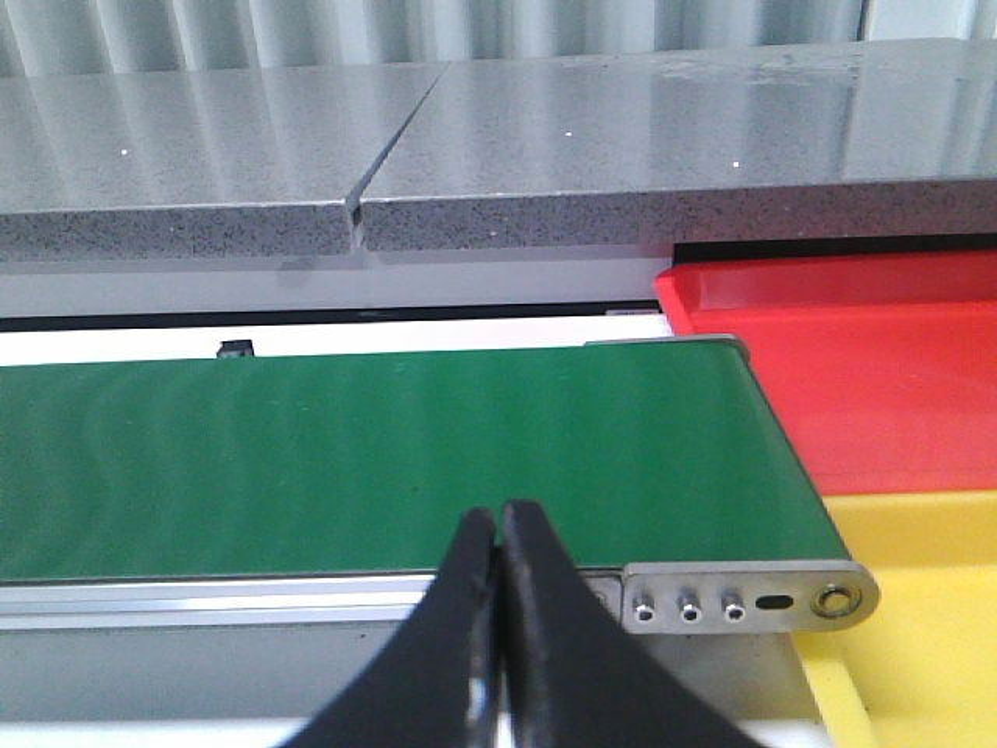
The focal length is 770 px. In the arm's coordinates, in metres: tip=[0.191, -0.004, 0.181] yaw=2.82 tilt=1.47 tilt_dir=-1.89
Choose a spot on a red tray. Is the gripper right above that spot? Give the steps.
Red tray: at (840, 376)
Going straight down, the gripper lands: below the picture
Offset right in the picture ~ 0.202 m
Offset up in the picture ~ 0.331 m
Picture right, in the arm's axes = (cos(yaw), sin(yaw)) = (cos(2.82), sin(2.82)) = (-0.949, 0.316)
Picture up, in the arm's axes = (-sin(yaw), cos(yaw)) = (-0.316, -0.949)
Move = offset right * picture right + offset up * picture up = 0.202 * (-0.949, 0.316) + 0.331 * (-0.316, -0.949) = (-0.296, -0.250) m
New position = tip + move = (0.191, -0.004) + (-0.296, -0.250) = (-0.105, -0.254) m
Length of the move = sqrt((-0.296)**2 + (-0.250)**2) = 0.387 m
Lined up (within 0.02 m)? 0.387 >= 0.02, so no
